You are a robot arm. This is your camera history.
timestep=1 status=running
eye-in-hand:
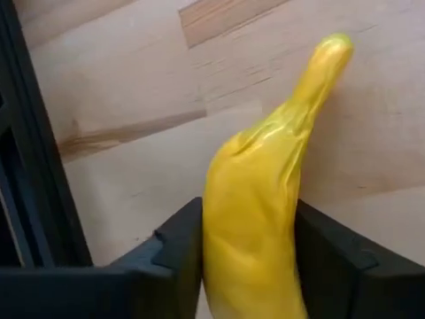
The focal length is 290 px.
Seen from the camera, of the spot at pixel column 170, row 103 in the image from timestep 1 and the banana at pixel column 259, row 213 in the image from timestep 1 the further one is the spot at pixel column 170, row 103 in the image from timestep 1.
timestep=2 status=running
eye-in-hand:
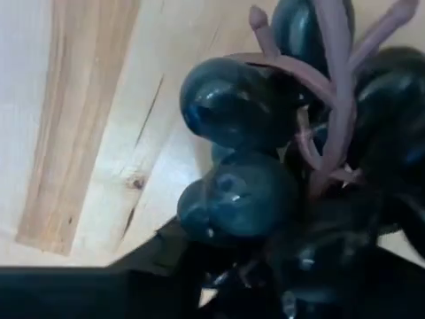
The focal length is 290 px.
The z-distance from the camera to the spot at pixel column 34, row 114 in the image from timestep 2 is 9.6 centimeters.
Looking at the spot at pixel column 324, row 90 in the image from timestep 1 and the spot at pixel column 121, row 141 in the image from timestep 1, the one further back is the spot at pixel column 121, row 141 in the image from timestep 1.
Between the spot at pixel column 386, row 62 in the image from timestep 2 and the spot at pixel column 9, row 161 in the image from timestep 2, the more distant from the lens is the spot at pixel column 9, row 161 in the image from timestep 2.
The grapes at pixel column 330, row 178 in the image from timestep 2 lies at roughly 6.6 centimeters from the camera.
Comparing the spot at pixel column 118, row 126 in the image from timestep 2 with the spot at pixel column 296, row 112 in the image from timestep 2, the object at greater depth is the spot at pixel column 118, row 126 in the image from timestep 2.
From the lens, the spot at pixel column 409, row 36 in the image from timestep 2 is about 7.5 centimeters away.
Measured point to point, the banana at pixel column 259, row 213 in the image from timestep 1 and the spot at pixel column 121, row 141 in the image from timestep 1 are 8.0 centimeters apart.
